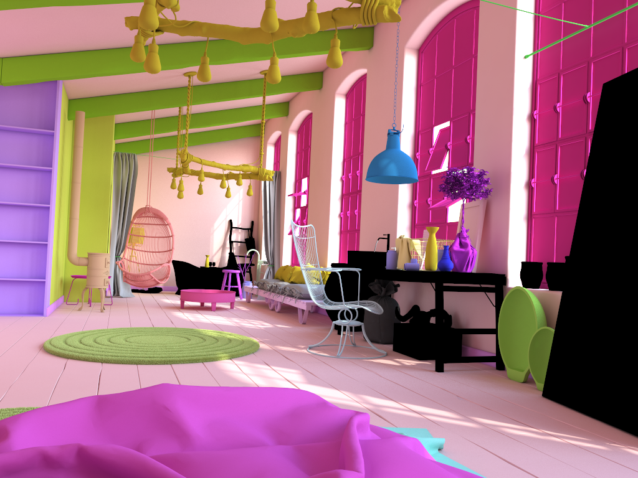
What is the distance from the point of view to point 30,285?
7075 mm

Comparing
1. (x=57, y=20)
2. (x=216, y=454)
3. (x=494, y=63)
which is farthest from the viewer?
(x=57, y=20)

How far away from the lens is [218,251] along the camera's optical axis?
1310cm

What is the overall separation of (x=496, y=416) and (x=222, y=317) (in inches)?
200

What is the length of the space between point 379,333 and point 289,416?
432cm

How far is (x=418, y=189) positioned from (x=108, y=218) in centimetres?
538

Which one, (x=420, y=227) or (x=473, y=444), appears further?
(x=420, y=227)

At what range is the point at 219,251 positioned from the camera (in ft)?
43.0

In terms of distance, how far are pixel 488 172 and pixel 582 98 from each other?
1.03 meters

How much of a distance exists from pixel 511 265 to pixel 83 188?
7.12 meters

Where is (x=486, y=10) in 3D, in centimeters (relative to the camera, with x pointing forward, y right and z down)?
(523, 158, -223)

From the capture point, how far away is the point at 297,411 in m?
1.68

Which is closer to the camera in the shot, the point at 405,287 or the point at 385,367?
the point at 385,367

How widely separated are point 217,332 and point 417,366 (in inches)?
88.7

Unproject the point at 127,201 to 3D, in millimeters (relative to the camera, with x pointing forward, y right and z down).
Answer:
(10584, -3670, -844)

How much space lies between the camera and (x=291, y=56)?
731 centimetres

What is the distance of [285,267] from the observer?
32.0 feet

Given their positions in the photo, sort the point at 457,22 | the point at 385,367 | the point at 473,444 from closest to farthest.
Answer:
1. the point at 473,444
2. the point at 385,367
3. the point at 457,22

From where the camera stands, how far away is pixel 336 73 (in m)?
8.91

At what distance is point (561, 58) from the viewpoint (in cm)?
458

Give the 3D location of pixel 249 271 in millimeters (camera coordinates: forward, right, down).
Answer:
(13031, -1638, 621)

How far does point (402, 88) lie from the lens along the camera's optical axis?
6762mm
